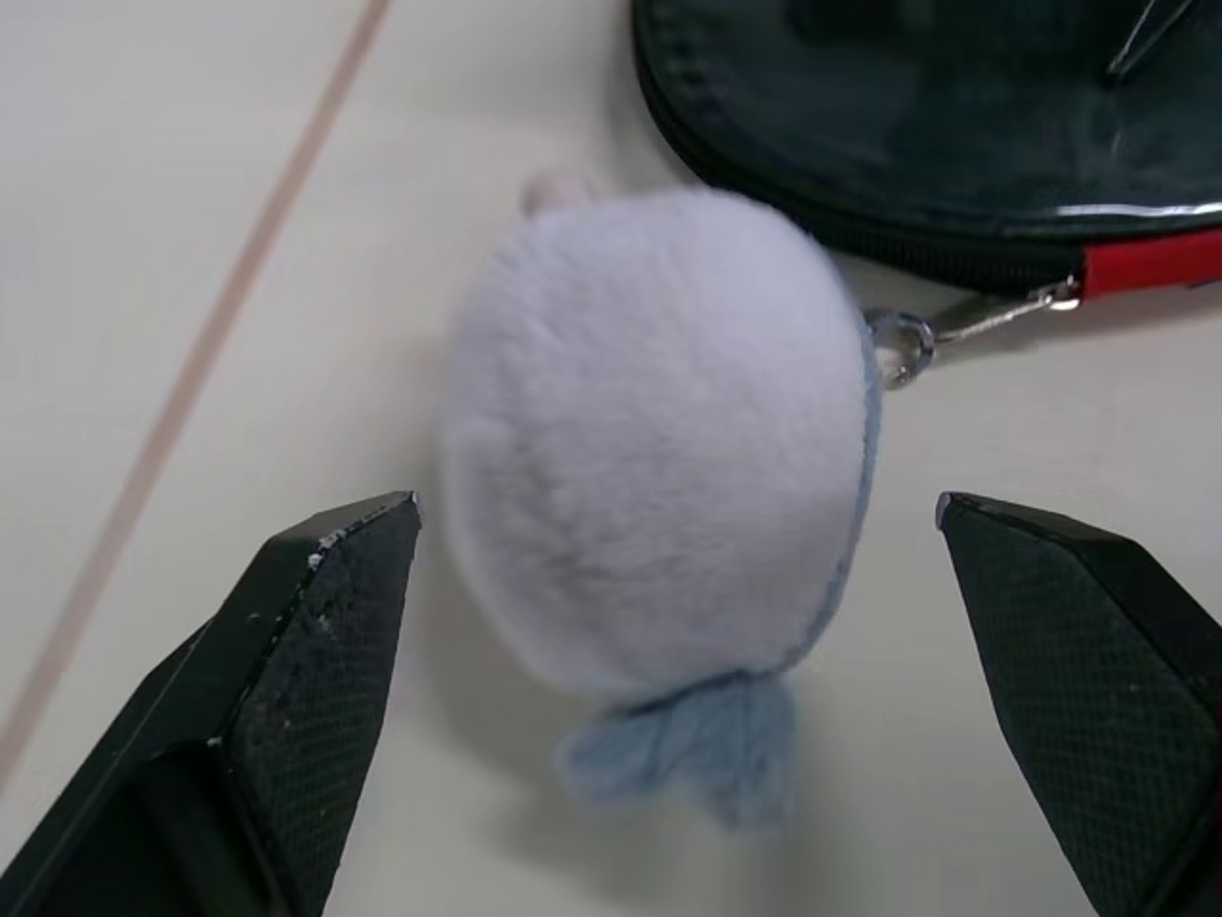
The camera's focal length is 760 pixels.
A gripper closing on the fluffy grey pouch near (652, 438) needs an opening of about 58 mm.
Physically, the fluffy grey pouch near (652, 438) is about 91 mm in length.
